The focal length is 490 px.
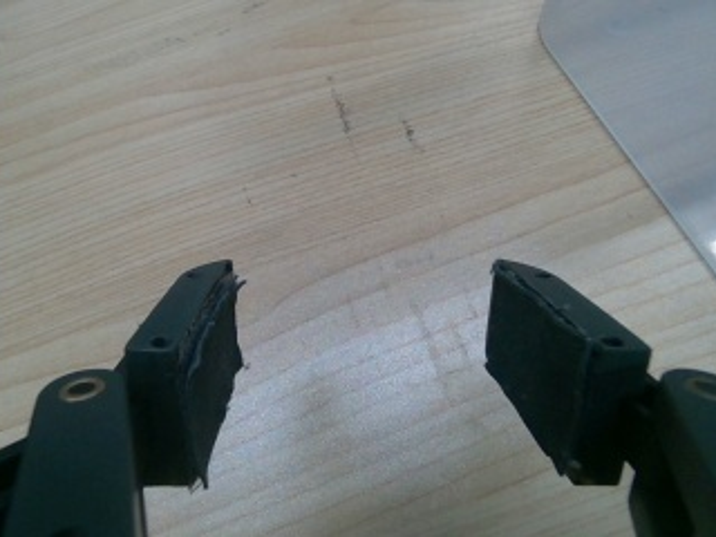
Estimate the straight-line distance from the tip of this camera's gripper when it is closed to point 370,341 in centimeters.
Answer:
4.1

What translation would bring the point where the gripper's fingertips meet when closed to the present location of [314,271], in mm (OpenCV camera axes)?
(-14, -6, 49)

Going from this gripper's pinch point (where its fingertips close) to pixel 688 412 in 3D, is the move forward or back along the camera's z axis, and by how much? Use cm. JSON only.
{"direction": "back", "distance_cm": 4.8}

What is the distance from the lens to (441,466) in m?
0.137

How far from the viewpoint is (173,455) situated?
0.072 m

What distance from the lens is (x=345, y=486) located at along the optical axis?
5.38 inches

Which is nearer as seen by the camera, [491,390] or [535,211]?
[491,390]

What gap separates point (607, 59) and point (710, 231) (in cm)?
7.3

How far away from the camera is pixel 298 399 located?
0.482 feet

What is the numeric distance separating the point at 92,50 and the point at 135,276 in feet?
0.400

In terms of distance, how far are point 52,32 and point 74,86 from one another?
0.042m

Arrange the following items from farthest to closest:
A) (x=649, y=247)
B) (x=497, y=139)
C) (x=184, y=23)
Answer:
(x=184, y=23), (x=497, y=139), (x=649, y=247)

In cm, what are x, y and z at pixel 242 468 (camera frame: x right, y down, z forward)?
(-3.4, 5.9, 14.0)

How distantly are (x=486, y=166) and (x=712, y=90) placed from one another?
3.12 inches

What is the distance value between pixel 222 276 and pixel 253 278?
7.1 centimetres

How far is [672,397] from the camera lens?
0.225 feet

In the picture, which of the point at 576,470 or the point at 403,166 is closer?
the point at 576,470

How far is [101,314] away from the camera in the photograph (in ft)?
0.534

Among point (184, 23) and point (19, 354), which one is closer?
point (19, 354)

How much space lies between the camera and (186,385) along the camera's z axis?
0.233 ft

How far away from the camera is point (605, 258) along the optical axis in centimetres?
15.6

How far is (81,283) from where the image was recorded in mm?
168

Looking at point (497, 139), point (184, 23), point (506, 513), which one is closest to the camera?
point (506, 513)

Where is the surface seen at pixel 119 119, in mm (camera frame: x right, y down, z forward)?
(-101, -63, 196)

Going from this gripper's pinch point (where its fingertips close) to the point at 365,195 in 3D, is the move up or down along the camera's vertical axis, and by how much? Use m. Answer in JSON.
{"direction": "up", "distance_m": 0.033}

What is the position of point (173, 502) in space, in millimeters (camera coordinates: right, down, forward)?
(-54, 69, 138)

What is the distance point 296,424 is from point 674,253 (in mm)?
124
